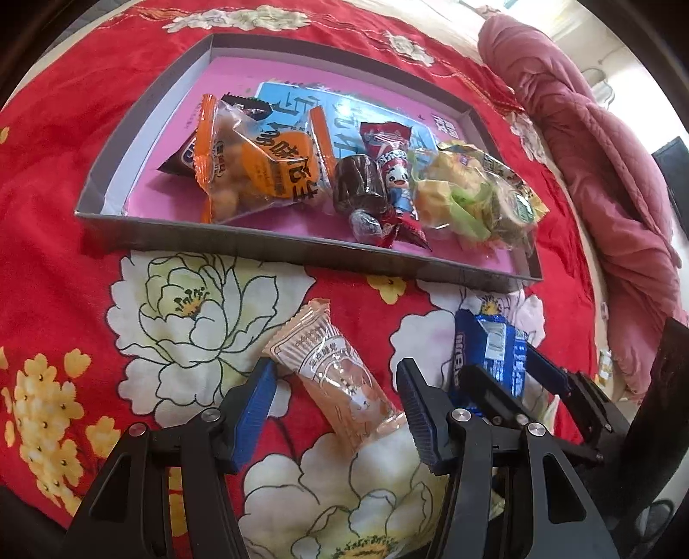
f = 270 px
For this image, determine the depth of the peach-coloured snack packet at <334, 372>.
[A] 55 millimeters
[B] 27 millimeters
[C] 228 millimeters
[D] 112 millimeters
[D]
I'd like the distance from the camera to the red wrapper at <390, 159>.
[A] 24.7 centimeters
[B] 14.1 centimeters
[B]
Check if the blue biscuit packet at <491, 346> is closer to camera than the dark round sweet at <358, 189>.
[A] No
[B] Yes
[A]
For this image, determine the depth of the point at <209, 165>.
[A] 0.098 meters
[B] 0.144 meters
[A]
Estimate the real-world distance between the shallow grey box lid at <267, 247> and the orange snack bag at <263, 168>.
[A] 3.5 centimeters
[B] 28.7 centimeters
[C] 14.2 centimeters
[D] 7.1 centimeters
[A]
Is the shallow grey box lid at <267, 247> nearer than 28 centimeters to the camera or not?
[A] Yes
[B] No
[A]
